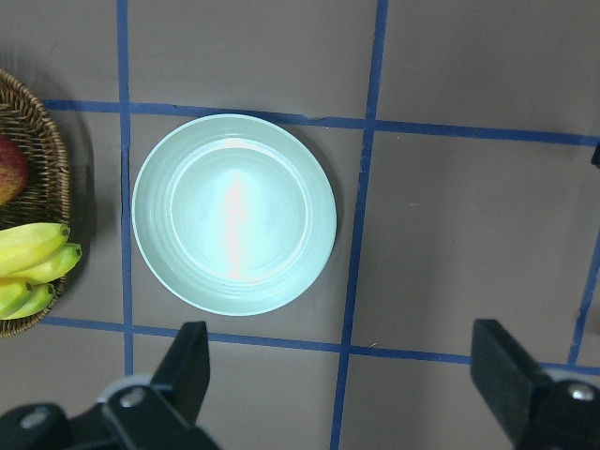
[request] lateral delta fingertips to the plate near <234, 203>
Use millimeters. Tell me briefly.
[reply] Roughly 90 mm to the left for the plate near <234, 203>.
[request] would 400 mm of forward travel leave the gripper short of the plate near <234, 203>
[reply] No.
